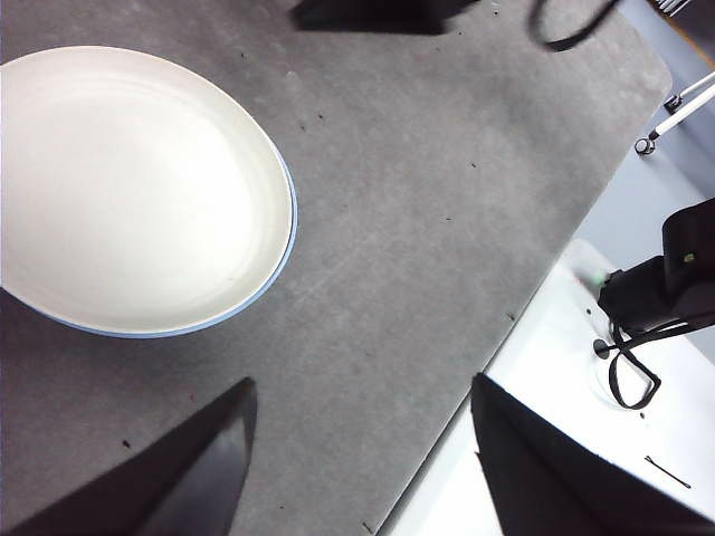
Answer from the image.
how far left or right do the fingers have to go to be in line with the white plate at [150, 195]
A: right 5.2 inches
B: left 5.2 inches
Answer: B: left 5.2 inches
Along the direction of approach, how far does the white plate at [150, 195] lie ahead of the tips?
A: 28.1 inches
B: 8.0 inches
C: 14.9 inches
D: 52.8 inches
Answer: B: 8.0 inches
